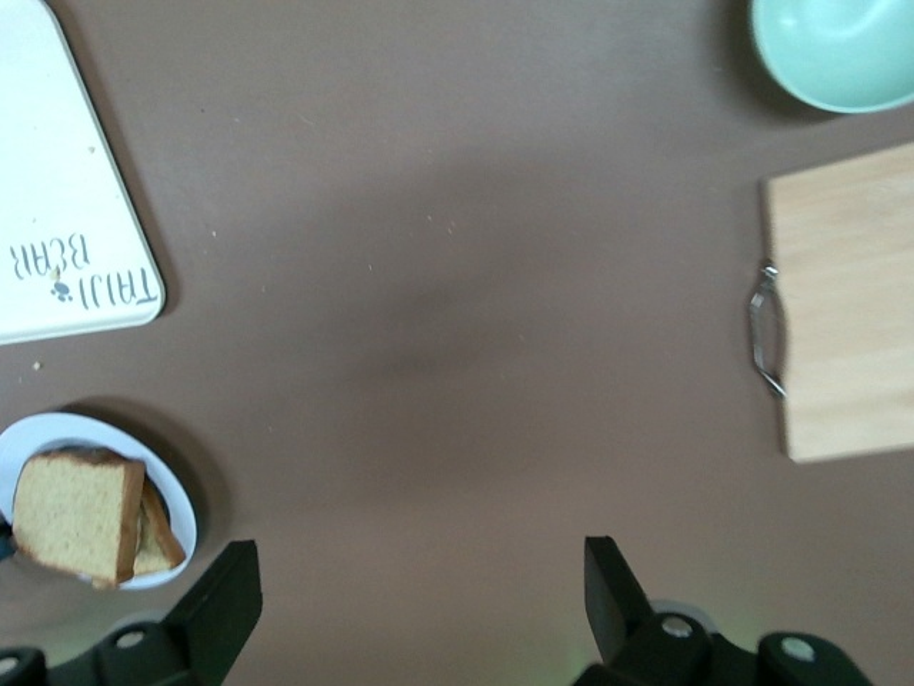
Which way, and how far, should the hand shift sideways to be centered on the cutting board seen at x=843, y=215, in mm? Looks like 276mm right.
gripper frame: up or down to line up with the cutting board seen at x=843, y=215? Move the gripper up.
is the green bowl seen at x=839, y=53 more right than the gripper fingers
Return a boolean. true
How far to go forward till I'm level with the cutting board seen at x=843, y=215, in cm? I'd say 22.6cm.
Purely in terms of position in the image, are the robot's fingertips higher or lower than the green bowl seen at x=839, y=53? In the image, the robot's fingertips appear lower than the green bowl seen at x=839, y=53.
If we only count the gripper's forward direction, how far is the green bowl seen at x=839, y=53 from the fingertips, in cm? About 20.2cm along the axis.
